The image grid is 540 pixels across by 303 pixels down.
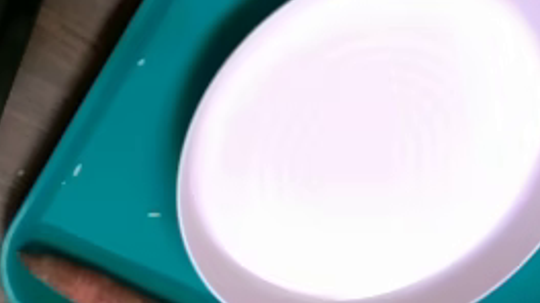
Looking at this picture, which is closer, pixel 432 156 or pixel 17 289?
pixel 17 289

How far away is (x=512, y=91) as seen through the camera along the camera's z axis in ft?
1.049

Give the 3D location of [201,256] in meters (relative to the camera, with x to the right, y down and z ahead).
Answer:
(-0.031, 0.047, 0.297)

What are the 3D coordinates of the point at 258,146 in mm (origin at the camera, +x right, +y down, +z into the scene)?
(-6, -2, 295)

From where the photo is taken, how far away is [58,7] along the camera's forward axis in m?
0.249

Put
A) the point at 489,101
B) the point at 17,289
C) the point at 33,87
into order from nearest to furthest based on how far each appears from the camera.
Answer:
the point at 33,87
the point at 17,289
the point at 489,101

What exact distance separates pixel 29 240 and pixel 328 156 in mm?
139

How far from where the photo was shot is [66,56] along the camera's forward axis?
258mm

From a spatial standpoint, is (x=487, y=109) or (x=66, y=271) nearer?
(x=66, y=271)

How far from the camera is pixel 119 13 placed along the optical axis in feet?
0.846

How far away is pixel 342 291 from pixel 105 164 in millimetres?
139

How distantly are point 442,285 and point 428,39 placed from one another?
0.424ft

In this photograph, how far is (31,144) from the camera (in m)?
0.269

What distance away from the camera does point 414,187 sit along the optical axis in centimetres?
32.9

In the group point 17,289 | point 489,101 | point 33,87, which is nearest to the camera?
point 33,87

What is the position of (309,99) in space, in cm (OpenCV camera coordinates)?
(1.5, -2.2, 29.4)

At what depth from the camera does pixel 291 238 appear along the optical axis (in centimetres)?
32.2

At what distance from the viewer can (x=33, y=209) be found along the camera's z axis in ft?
0.885

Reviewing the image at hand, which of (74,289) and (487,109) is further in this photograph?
(487,109)

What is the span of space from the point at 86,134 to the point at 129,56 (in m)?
0.039

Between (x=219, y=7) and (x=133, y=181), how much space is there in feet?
0.276

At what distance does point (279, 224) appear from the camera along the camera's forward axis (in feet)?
1.038

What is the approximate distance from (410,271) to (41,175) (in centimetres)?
19.2
